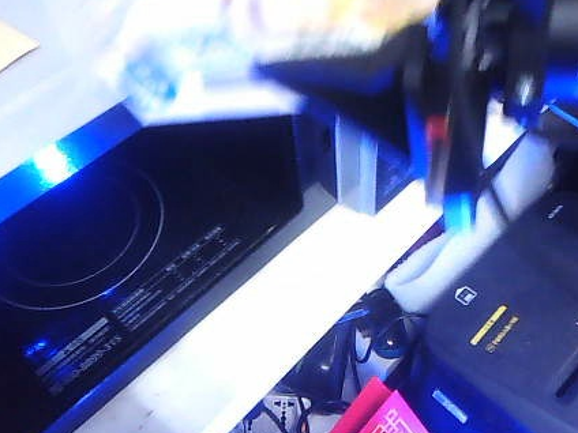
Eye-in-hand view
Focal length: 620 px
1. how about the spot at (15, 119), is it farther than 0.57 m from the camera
No.
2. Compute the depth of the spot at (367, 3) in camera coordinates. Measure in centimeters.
About 25.3 cm.
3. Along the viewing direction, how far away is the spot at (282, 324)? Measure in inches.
About 20.6 in.
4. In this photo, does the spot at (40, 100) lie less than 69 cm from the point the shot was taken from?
Yes.
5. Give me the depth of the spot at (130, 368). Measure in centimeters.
About 47.7 cm.
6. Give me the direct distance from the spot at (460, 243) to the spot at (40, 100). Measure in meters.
About 0.625 m.
